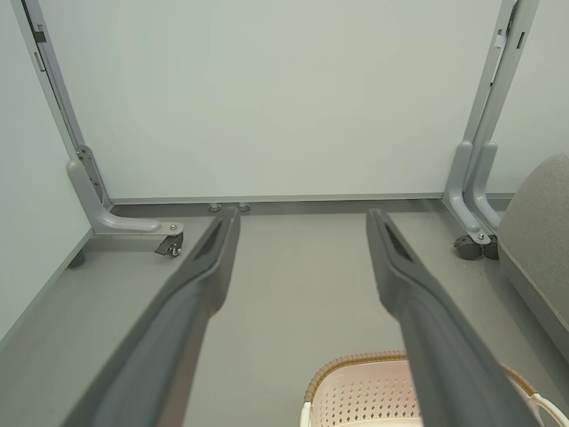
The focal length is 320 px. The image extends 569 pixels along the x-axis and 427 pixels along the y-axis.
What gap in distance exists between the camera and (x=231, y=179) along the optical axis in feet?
3.003

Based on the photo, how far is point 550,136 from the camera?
2.786 ft

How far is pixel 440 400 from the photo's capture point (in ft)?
0.207

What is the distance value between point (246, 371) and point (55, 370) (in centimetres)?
37.3

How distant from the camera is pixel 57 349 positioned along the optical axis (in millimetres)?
637

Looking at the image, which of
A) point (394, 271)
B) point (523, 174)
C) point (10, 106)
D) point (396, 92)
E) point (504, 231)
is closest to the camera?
point (394, 271)

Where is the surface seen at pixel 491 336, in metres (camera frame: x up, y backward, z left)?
(-0.258, -0.637, -0.438)

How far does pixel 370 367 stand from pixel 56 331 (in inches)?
25.79

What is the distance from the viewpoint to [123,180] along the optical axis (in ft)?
2.987

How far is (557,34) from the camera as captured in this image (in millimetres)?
707

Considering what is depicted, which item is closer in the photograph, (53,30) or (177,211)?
(53,30)

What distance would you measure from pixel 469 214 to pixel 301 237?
1.553ft

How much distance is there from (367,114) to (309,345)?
577 mm

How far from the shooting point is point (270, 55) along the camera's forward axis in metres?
0.741

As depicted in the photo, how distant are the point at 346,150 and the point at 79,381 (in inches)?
31.30

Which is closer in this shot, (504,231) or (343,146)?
(504,231)

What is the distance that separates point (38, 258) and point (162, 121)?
0.416 m

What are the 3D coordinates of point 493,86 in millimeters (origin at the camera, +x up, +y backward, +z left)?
(321, -785, -527)

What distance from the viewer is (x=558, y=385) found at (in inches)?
21.60

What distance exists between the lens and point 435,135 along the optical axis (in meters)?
0.851

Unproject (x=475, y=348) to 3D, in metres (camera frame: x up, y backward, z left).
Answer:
(-0.029, -0.065, -0.041)

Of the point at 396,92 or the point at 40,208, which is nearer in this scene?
the point at 40,208

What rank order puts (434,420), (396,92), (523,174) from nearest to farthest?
(434,420), (396,92), (523,174)
